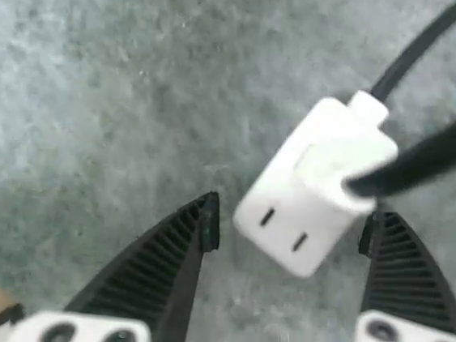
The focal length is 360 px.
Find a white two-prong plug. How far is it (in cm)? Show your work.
Position in the image: (296, 210)
Edges: (268, 254), (383, 105)
Size in the image = sqrt((383 - 268)^2 + (254 - 105)^2) = 188 px
Real size ≈ 6.2 cm
Depth = focal length * real size / size in the image = 360 * 6.2 / 188 = 11.9 cm
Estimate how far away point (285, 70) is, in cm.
12.3
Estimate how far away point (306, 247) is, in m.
0.124
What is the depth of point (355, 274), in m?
0.129
